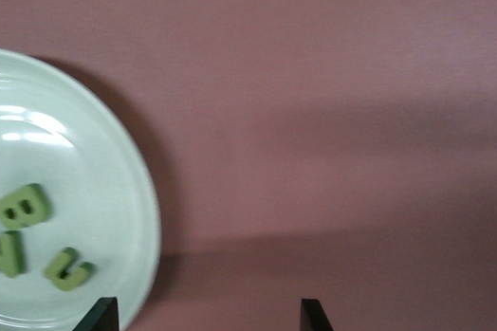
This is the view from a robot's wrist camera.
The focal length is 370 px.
<question>How far must I translate sideways so my jaws align with the plate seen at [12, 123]? A rough figure will do.</question>
<answer>Left: 13 centimeters.</answer>
<question>Does the TCP fall short of the plate after 3.9 centimeters along its heading? (yes/no)</question>
<answer>Yes.</answer>
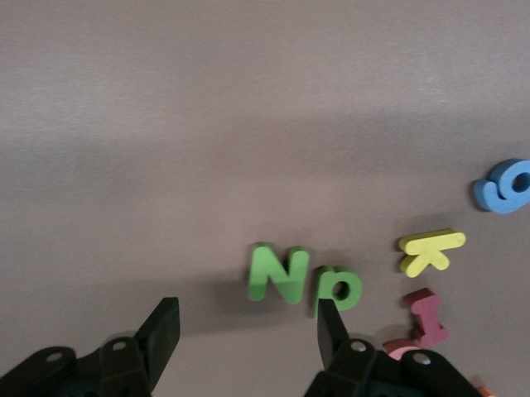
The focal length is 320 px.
<question>How far must I translate sideways so my jaws align with the small blue character? A rough figure will do.</question>
<answer>Right: 14 centimeters.</answer>
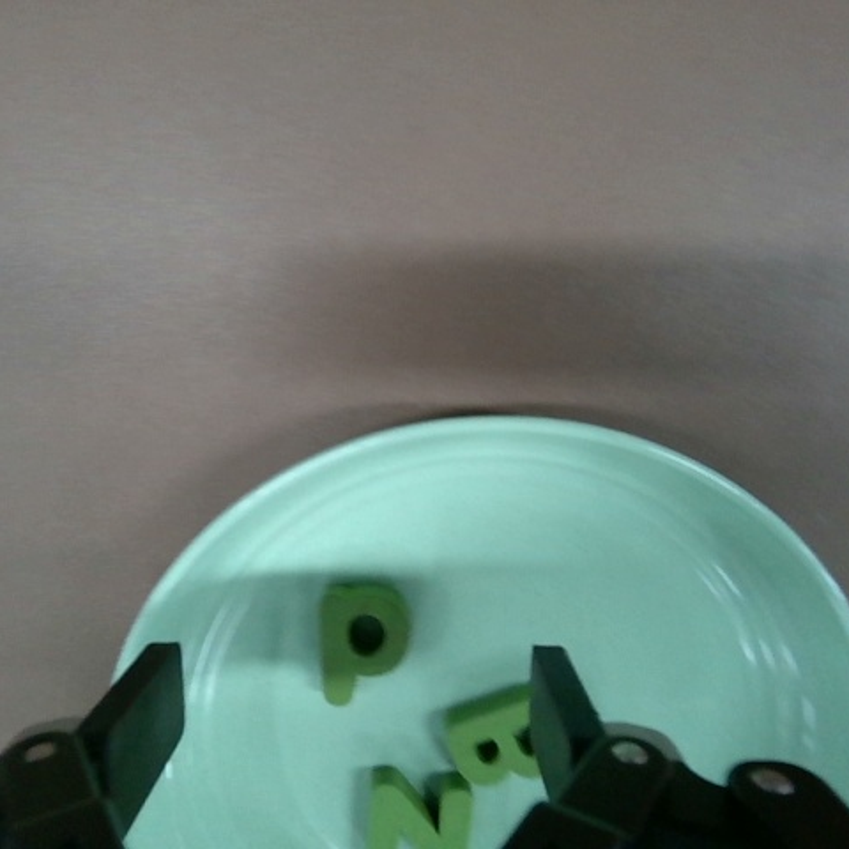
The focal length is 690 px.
<question>How far must I translate sideways so my jaws align with the green plate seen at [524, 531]? A rough figure will do.</question>
<answer>Right: 4 centimeters.</answer>
